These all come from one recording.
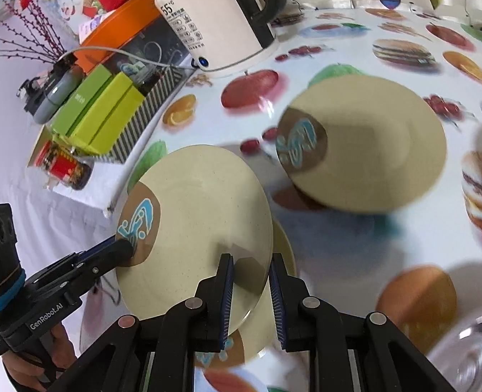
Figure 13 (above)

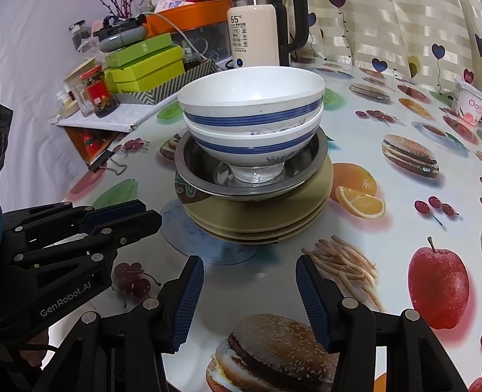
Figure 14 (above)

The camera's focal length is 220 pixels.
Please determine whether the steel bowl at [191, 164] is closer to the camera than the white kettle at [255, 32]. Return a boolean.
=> true
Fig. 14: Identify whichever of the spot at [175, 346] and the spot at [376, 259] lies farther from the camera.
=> the spot at [376, 259]
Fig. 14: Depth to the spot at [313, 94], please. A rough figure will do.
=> approx. 12 centimeters
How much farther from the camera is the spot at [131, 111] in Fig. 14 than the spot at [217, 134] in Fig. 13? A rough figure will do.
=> 20 centimeters
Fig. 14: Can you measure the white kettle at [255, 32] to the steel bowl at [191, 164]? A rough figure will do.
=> approx. 39 centimeters
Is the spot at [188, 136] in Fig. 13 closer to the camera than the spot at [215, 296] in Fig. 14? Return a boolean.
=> false
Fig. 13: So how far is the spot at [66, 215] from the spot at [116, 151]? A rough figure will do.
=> approx. 76 centimeters
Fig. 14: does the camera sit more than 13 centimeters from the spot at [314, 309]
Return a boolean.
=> false
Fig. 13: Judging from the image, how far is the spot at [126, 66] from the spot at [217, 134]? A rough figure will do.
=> approx. 34 centimeters
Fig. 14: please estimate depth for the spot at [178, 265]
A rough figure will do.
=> approx. 18 centimeters
